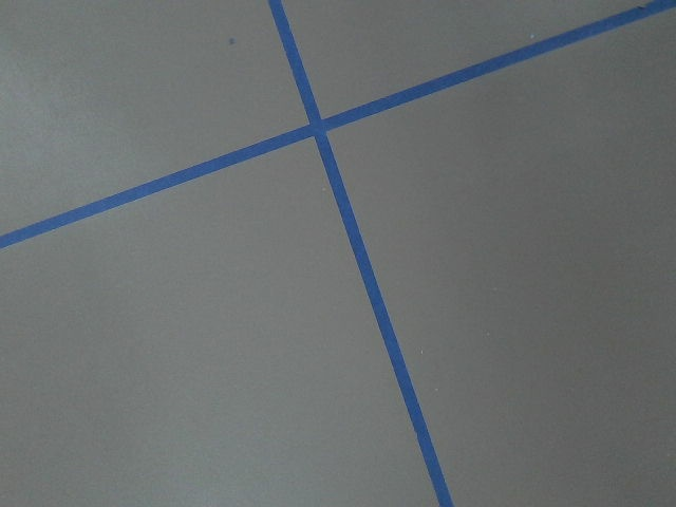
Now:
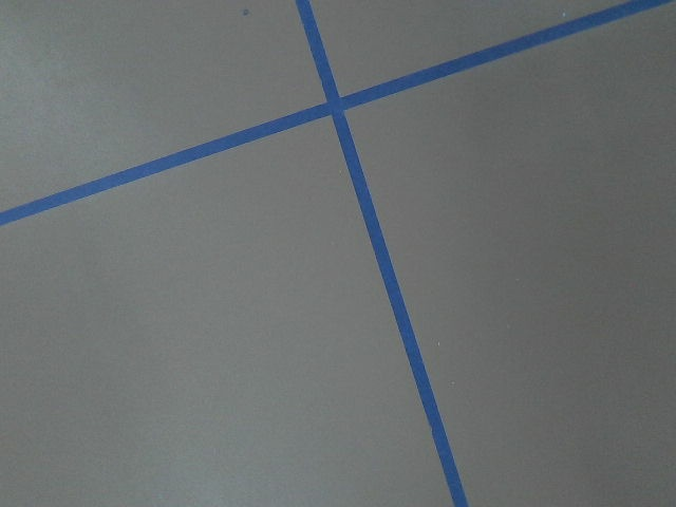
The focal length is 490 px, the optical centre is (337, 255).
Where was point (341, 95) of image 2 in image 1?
[323, 117]
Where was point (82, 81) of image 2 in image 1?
[78, 110]
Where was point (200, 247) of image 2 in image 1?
[191, 264]
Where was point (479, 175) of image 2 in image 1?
[455, 190]
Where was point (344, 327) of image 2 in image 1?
[331, 338]
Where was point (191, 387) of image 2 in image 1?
[185, 399]
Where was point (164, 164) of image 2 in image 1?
[156, 186]
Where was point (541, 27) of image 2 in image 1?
[509, 49]
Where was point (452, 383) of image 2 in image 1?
[436, 390]
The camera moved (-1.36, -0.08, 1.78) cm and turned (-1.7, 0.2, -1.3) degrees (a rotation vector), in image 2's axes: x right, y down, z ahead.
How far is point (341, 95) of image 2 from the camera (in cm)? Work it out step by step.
In image 1: (323, 117)
Lens distortion: small
Corrected for the turn = (323, 117) rotated by (1.7, -0.2, 1.3) degrees = (324, 101)
Parallax in x = 324 - 341 = -17 px
Pixels from centre = 324 - 337 = -13 px
Depth = (focal length * move right - pixels from centre * move ahead) / parallax = (490 * (-1.36) - (-13) * 1.78) / (-17) = (-666.4 - (-23.14)) / (-17) = -643.26 / (-17) = 37.8 cm
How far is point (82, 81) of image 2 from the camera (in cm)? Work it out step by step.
In image 1: (78, 110)
Lens distortion: small
Corrected for the turn = (78, 110) rotated by (1.7, -0.2, 1.3) degrees = (77, 88)
Parallax in y = 88 - 81 = 7 px, too small to triangulate
Depth ~ 38.5 cm
